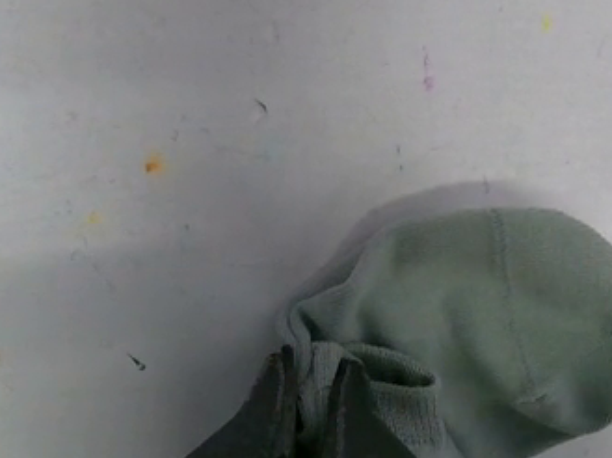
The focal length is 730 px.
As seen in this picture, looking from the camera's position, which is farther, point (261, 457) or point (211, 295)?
point (211, 295)

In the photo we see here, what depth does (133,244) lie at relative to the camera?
0.13m

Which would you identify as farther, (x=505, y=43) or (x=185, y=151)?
(x=505, y=43)

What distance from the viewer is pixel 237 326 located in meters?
0.15

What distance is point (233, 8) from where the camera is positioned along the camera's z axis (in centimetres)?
12.9

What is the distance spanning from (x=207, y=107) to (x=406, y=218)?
5.1cm

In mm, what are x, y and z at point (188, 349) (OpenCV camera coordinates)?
(-23, 24, 145)

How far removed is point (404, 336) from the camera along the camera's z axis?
0.16m

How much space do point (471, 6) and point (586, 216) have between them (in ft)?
0.21

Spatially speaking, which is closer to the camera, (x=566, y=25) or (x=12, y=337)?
(x=12, y=337)

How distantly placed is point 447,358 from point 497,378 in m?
0.01

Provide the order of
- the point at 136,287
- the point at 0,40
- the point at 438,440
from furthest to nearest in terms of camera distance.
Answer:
1. the point at 438,440
2. the point at 136,287
3. the point at 0,40

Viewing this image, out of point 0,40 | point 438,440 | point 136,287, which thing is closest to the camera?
point 0,40

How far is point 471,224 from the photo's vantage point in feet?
0.50

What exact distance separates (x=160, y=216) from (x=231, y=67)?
0.03m

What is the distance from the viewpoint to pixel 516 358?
164mm

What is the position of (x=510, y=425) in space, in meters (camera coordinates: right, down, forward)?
(0.051, 0.049, 0.174)

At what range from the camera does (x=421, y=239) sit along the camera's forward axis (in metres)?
0.15

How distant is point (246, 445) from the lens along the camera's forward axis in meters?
0.09

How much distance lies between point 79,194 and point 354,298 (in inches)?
2.26

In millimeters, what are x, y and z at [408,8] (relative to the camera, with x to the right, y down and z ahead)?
(20, -42, 143)

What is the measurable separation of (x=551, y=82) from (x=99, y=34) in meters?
0.10

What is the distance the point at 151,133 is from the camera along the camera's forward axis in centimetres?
13.0
